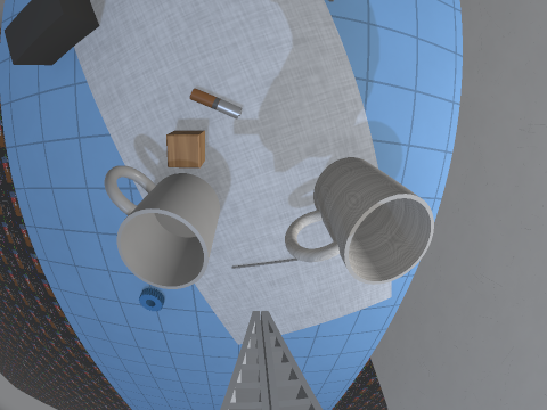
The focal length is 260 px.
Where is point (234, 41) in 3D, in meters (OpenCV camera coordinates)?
(-0.029, -0.136, 0.181)

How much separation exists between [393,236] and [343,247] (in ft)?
0.245

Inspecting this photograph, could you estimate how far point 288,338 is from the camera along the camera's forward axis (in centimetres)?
33.3

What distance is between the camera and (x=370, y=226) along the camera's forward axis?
0.239 meters

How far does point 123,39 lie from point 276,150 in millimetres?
176

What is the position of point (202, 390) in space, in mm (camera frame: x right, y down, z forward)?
(-130, 367, 397)

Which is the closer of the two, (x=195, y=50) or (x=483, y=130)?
(x=195, y=50)

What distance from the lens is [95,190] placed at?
220 millimetres

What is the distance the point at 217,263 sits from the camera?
26.7 centimetres

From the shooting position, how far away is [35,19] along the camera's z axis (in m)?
0.097

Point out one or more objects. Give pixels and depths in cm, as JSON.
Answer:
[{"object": "block", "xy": [186, 148], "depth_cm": 18.8}, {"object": "gear", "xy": [153, 295], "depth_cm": 26.9}, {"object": "battery", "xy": [215, 103], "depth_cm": 19.1}, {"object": "mug", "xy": [162, 236], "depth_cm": 22.9}]

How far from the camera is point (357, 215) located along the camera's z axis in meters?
0.154

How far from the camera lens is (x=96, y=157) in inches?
8.15

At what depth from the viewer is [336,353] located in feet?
1.192

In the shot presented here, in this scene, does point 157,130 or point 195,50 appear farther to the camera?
point 157,130

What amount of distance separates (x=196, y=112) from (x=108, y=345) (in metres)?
0.413

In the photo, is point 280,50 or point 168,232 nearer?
point 280,50

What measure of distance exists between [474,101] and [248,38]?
0.494 meters
